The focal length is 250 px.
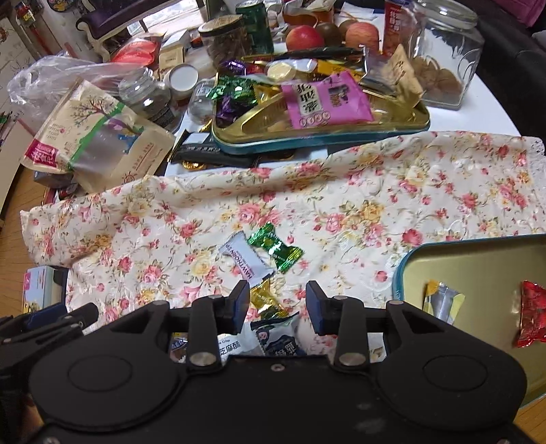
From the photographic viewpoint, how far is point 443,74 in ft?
0.942

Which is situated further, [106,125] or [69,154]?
[106,125]

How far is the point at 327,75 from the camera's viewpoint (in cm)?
29.9

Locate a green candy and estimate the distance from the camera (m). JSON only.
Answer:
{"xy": [274, 245], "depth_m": 0.270}

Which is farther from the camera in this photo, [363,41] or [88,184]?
[363,41]

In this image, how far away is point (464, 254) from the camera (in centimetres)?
23.7

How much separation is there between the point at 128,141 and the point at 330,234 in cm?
30.5

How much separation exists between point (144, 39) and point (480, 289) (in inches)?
33.43

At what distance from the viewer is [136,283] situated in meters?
0.290

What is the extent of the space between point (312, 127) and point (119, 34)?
2704mm

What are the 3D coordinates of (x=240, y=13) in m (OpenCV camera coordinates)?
(-0.071, -0.385, 0.343)

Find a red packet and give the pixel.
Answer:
[532,313]

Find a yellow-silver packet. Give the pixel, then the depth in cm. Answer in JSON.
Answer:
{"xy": [442, 302], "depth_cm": 21.0}

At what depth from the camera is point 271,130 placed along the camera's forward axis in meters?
0.300

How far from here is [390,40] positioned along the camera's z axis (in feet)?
1.173

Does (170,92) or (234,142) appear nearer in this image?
(234,142)

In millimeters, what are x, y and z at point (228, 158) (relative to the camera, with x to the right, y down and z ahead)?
(-64, -83, 309)

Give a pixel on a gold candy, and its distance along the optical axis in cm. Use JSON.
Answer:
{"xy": [264, 300], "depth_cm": 24.3}

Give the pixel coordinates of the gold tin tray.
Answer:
[406, 264]

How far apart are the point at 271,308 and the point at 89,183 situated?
0.294 metres

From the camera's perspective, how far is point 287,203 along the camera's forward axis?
0.304m

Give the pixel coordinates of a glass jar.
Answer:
(444, 51)

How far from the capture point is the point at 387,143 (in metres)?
0.271
